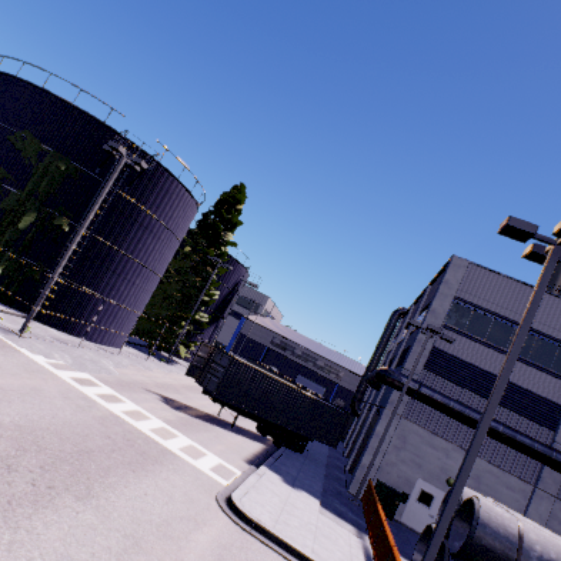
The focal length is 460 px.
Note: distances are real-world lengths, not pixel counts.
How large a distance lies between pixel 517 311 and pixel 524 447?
7.35m

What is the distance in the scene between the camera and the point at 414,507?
1042 inches

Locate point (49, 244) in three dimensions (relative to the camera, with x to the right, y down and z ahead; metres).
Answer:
(-13.56, -2.08, 25.09)

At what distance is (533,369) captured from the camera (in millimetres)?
27374

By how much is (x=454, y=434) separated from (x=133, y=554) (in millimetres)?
21995

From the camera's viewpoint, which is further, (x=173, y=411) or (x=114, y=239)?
(x=114, y=239)

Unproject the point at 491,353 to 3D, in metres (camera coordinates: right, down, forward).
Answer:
(11.68, 4.03, 27.77)

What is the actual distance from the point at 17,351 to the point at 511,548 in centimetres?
1844

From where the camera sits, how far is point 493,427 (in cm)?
2551

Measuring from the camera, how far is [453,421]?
27149 millimetres

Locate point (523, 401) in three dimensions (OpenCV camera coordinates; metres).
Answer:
(12.91, 6.51, 27.04)

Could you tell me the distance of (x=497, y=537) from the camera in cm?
1476

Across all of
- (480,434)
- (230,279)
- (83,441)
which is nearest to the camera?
(480,434)

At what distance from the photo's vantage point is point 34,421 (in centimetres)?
1228

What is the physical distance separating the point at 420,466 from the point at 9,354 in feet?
71.8

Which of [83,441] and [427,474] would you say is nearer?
[83,441]

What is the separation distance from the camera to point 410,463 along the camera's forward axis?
26.9 metres

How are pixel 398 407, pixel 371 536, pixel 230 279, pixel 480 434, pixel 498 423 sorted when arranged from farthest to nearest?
pixel 230 279, pixel 398 407, pixel 498 423, pixel 371 536, pixel 480 434

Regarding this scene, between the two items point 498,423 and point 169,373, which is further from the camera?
point 169,373

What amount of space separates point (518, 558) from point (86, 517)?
1229 centimetres

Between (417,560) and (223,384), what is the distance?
38.3ft

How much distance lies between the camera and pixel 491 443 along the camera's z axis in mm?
26732

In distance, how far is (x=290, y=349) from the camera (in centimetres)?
7601
